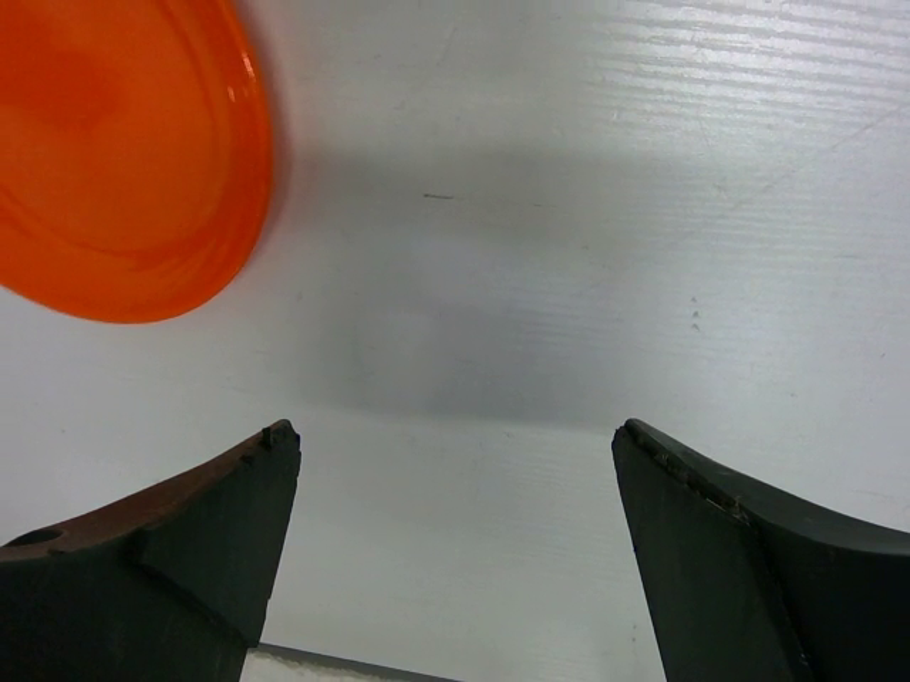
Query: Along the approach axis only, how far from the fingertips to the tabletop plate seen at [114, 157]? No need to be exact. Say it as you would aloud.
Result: nine centimetres
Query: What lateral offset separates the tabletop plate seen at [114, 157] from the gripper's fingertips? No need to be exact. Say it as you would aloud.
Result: left twelve centimetres
